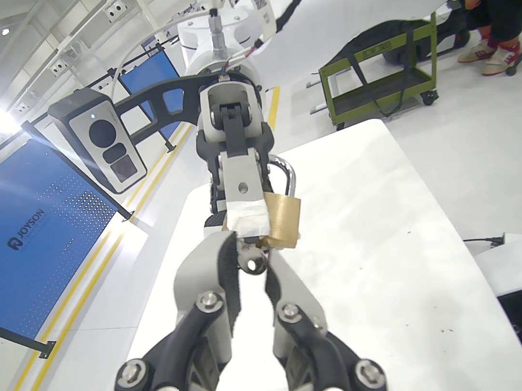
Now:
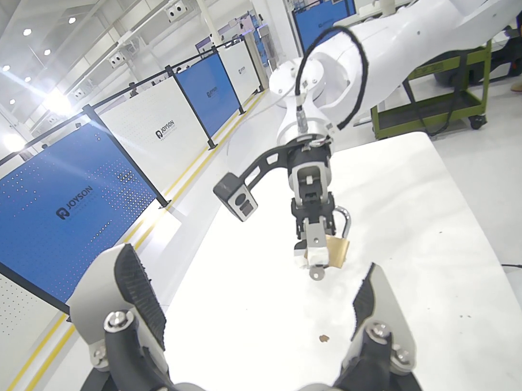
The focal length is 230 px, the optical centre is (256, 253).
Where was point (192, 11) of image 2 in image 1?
[133, 9]
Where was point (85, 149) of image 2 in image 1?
[30, 169]
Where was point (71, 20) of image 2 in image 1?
[5, 31]
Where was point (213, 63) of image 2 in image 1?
[160, 61]
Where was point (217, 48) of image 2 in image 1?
[162, 45]
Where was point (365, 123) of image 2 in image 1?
[322, 109]
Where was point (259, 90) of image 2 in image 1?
hidden
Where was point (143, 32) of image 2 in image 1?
[83, 35]
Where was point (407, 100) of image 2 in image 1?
[359, 83]
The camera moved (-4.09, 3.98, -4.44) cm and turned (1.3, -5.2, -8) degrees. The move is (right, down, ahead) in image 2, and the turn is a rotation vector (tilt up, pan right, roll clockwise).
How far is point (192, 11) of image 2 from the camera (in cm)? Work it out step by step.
Same point in image 1: (133, 9)
Lens distortion: too large to triangulate
Depth ~ 399.7 cm
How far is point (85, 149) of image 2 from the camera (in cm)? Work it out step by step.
Same point in image 1: (30, 169)
Lens distortion: too large to triangulate
Depth ~ 193.6 cm
